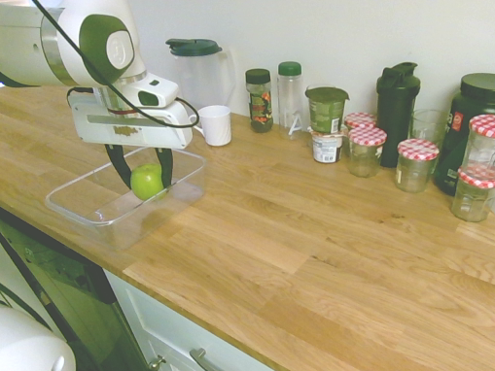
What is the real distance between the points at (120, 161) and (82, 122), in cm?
8.7
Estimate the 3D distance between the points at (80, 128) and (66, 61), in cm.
21.4
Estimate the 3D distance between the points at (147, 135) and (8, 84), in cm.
19.6
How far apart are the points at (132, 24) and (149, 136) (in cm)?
17.1
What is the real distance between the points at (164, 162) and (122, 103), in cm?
12.5
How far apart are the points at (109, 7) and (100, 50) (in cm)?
8.5
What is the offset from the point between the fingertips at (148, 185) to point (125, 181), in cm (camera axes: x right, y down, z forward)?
-3.7, -0.8, -1.4
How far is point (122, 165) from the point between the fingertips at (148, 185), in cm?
6.0
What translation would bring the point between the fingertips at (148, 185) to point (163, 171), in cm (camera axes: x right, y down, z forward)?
4.5, -2.2, -3.8
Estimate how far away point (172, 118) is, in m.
0.629
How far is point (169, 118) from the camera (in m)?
0.630
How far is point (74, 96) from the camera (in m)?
0.648
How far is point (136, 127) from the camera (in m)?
0.654
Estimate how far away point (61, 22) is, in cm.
46.8
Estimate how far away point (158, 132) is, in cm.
65.5
